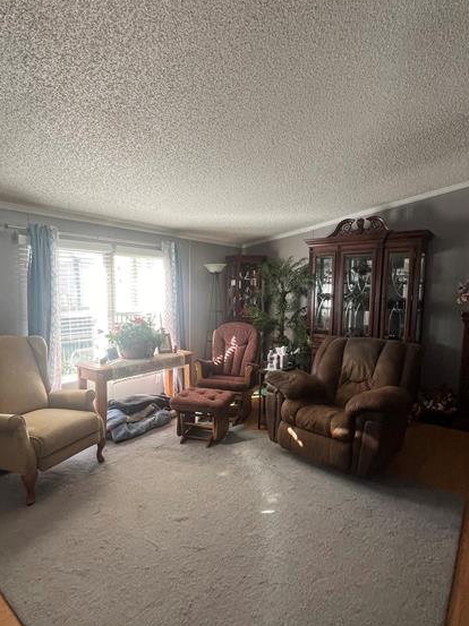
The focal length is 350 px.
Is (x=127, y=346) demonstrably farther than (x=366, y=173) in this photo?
Yes

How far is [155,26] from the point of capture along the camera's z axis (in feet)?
4.33

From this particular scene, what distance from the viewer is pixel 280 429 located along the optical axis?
2926 mm

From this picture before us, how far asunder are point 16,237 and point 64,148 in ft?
4.56

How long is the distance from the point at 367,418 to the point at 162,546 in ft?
5.05

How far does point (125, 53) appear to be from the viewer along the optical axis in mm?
1444

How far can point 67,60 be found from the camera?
4.78ft

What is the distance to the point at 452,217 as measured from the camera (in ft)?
12.8

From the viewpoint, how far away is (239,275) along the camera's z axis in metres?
5.13

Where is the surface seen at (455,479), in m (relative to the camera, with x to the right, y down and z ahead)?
(1.65, 1.25, 2.59)

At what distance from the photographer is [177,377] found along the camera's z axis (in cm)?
445

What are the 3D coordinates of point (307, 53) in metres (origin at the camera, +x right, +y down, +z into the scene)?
(0.30, -1.07, 1.52)

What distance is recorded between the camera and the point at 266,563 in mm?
1762

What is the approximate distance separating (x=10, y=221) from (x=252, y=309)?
9.07ft

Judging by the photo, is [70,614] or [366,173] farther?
[366,173]

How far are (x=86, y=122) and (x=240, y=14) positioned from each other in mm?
1036

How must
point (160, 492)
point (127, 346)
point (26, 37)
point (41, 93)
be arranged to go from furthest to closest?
point (127, 346) → point (160, 492) → point (41, 93) → point (26, 37)

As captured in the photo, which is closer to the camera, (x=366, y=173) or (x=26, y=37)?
(x=26, y=37)

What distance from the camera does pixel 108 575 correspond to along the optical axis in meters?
1.68

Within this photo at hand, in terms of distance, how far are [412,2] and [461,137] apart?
1.61 m

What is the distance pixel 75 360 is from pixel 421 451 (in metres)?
3.56

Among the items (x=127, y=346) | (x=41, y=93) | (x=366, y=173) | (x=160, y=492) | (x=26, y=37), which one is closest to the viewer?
(x=26, y=37)

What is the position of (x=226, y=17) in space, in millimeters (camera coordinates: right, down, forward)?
(-31, -1041, 1306)
